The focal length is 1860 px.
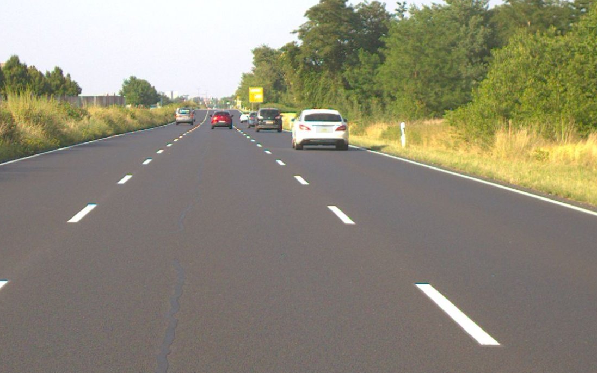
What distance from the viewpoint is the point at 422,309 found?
13.9 m

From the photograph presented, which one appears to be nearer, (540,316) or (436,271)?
(540,316)

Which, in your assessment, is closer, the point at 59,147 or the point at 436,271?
the point at 436,271

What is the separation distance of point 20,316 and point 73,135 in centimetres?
5568

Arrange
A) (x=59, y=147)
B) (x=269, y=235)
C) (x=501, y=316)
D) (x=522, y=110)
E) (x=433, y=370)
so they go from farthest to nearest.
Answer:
(x=522, y=110) > (x=59, y=147) > (x=269, y=235) > (x=501, y=316) > (x=433, y=370)

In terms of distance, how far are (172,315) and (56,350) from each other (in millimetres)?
2007

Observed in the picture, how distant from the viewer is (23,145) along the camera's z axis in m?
53.0

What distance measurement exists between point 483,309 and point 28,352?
3885 millimetres

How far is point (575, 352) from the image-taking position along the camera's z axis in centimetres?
1147

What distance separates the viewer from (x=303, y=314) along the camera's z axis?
44.2ft

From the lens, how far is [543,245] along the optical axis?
66.2ft

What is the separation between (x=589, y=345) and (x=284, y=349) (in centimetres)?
197

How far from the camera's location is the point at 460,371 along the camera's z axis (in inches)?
419

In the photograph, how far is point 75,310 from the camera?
13.5 m

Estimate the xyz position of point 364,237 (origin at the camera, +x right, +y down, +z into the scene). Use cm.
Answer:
(74, 56, 2089)

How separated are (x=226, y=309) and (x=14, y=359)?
2.97 meters

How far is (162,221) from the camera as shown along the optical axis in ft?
77.6

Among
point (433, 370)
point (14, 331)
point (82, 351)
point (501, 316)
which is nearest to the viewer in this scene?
point (433, 370)

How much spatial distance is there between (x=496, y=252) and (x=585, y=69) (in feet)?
181

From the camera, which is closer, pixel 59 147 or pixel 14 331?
pixel 14 331

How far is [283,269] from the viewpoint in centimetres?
1688

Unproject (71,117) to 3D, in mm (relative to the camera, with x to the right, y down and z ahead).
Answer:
(-8568, -2595, 70050)

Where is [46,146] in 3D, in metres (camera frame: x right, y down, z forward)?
(-7.54, -1.19, 55.55)
